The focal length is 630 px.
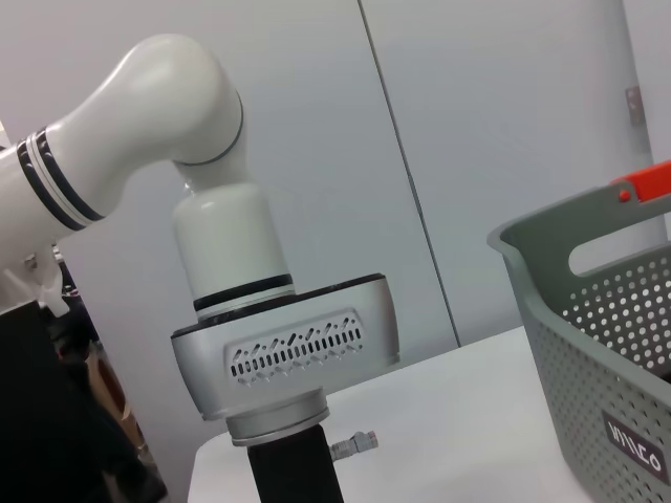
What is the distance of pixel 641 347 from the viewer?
1.731ft

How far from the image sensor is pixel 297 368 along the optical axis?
339 mm

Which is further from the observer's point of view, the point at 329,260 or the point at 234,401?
the point at 329,260

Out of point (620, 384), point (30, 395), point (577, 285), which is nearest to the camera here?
point (620, 384)

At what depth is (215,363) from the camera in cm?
33.5

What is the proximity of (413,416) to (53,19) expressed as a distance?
1.758 ft

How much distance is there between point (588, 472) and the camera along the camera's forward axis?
1.414ft

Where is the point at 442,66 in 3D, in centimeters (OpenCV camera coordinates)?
(11.1, -20.7, 69.9)

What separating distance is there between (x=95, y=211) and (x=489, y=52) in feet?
1.615

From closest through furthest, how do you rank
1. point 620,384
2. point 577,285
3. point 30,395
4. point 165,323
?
point 620,384 < point 577,285 < point 30,395 < point 165,323

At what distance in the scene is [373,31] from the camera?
0.681 m

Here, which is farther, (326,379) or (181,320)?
(181,320)

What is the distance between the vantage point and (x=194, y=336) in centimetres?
33.6

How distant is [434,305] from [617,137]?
0.940ft

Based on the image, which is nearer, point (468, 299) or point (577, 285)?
point (577, 285)

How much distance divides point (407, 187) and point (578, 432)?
37.1 cm

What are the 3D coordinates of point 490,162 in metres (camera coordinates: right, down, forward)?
(0.170, -0.106, 0.731)

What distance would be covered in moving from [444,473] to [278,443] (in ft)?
0.754

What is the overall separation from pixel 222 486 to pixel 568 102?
0.556 m

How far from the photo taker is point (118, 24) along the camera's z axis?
652 millimetres

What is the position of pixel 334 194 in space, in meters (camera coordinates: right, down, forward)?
(-0.008, -0.069, 0.717)

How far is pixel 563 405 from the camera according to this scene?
0.432m

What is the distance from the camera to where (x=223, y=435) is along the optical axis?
2.367 feet
